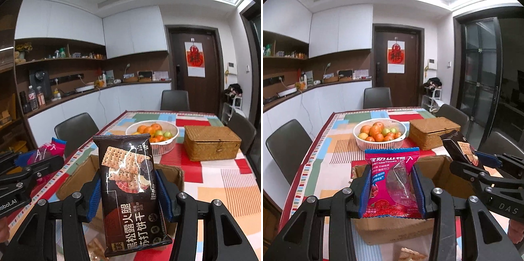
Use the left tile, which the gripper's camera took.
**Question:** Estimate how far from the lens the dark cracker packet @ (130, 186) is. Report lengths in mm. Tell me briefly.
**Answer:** From where the picture was taken, the dark cracker packet @ (130, 186) is about 96 millimetres away.

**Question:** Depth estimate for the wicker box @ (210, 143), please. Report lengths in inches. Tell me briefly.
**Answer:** The wicker box @ (210, 143) sits 15.9 inches from the camera.

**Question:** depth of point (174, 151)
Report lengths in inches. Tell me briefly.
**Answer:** From where the picture was taken, point (174, 151) is about 21.1 inches away.

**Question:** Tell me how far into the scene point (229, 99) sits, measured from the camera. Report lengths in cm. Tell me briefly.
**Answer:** The estimated depth of point (229, 99) from the camera is 153.0 centimetres.

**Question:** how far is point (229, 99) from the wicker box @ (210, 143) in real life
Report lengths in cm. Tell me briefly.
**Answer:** From the wicker box @ (210, 143) to point (229, 99) it is 184.2 centimetres.

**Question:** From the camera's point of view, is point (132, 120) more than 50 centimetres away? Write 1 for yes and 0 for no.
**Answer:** 1

